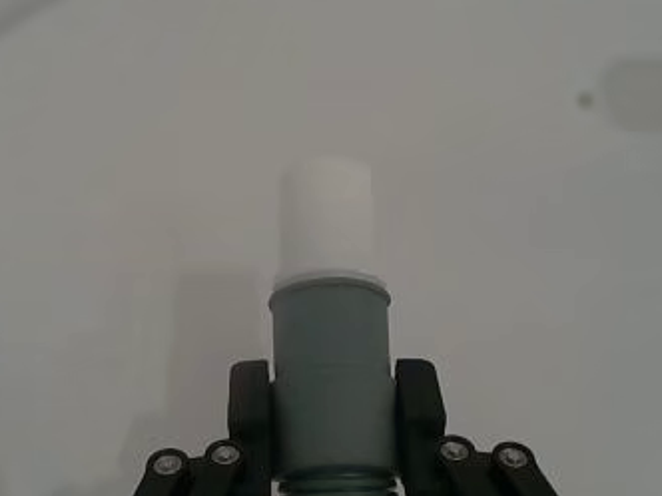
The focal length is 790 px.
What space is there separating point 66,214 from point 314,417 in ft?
0.469

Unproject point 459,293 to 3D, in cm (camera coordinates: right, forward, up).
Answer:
(3.6, 22.1, -1.3)

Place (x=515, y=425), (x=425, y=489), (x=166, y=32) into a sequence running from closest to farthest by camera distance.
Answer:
(x=425, y=489) → (x=515, y=425) → (x=166, y=32)

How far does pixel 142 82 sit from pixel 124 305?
3.35 inches

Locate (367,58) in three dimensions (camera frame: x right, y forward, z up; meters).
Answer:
(0.012, 0.265, 0.062)

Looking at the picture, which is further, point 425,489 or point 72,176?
point 72,176

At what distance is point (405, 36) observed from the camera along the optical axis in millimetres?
266

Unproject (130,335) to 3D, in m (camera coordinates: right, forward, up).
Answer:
(-0.060, 0.232, -0.026)

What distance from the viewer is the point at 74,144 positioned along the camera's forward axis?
0.269 meters

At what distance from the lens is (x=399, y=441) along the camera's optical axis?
15.1 centimetres

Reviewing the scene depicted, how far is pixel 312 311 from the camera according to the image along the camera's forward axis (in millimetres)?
153

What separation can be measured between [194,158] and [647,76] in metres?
0.143

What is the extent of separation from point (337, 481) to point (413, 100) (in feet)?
0.473

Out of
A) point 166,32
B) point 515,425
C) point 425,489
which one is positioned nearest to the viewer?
point 425,489

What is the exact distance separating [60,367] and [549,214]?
0.494 ft

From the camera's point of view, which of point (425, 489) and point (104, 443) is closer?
point (425, 489)

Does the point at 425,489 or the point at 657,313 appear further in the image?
the point at 657,313

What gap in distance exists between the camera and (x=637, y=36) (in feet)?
0.827

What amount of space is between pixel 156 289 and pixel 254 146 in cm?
5.7

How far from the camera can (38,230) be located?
25.5 centimetres

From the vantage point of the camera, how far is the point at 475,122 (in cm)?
24.7

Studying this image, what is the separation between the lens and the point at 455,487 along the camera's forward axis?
0.139m

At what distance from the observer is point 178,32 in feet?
0.932
